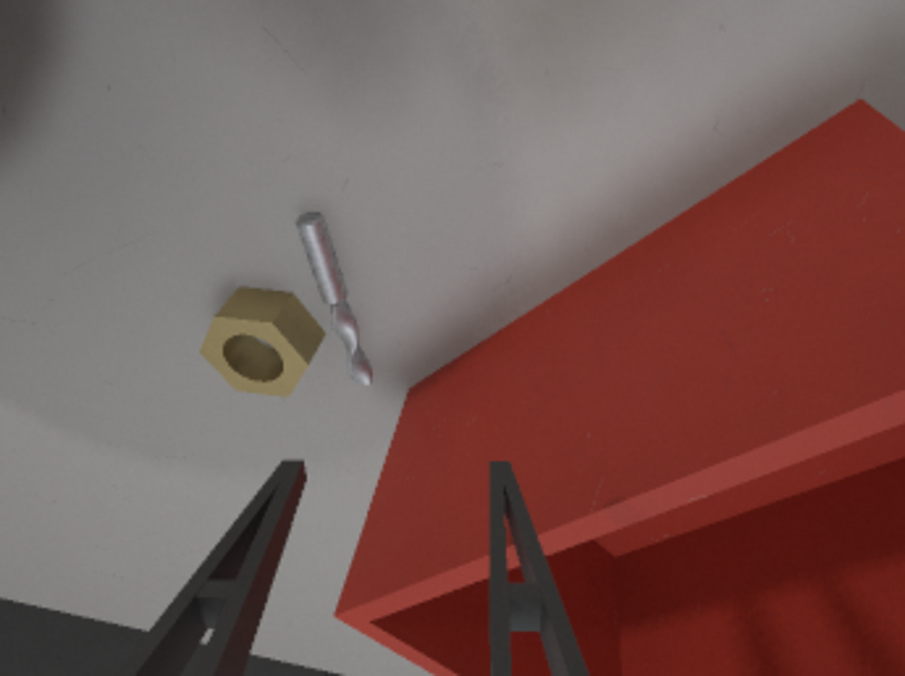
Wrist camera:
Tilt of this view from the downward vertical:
40°
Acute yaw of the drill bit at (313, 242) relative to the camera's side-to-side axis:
81°
